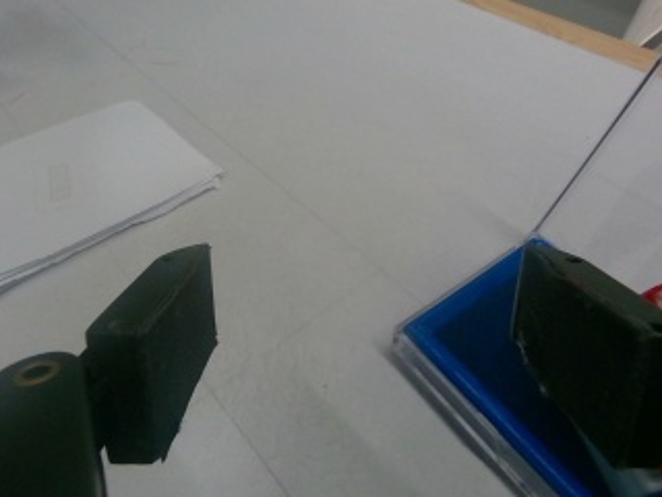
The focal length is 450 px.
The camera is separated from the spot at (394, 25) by 0.39 meters.
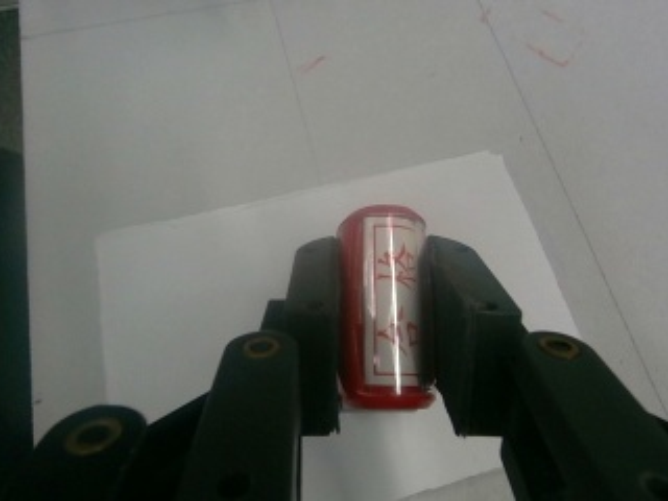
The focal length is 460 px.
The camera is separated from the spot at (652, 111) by 0.19 meters.
